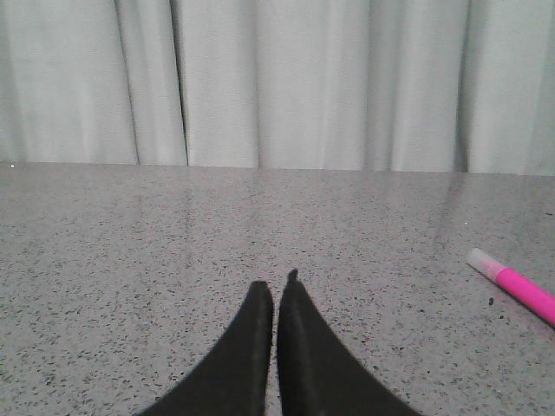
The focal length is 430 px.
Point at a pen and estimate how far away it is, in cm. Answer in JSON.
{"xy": [513, 287], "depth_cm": 31.5}
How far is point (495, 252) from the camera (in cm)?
39.1
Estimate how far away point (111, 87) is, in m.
0.59
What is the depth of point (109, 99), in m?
0.59
